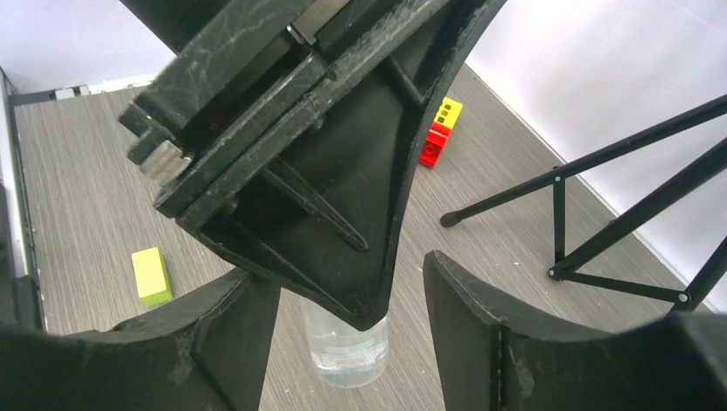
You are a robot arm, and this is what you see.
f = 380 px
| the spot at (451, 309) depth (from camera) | 105 millimeters |
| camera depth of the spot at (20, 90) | 544 millimeters |
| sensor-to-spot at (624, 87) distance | 537 millimeters |
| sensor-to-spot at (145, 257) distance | 373 millimeters |
